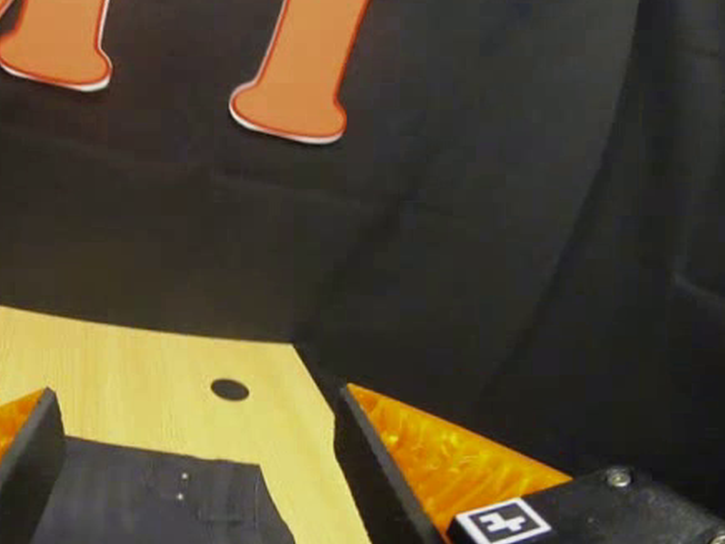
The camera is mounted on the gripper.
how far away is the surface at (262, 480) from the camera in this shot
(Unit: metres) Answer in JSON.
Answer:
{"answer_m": 0.55}
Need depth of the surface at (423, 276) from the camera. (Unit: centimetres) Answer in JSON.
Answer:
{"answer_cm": 86}
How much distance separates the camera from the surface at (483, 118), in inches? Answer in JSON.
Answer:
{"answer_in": 29}
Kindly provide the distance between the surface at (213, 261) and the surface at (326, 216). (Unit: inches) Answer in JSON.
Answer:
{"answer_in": 7}
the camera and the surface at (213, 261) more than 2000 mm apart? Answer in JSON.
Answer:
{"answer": false}
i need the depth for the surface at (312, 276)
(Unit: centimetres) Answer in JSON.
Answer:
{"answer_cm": 79}
